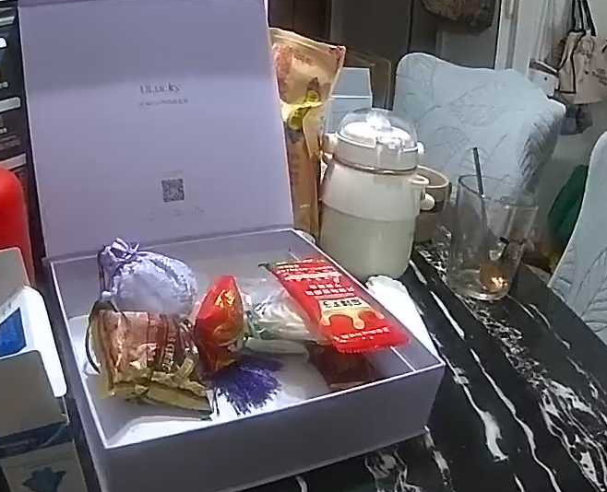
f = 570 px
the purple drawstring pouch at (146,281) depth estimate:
0.395 m
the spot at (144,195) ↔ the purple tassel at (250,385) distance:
0.183 m
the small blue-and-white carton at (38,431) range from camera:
0.241 m
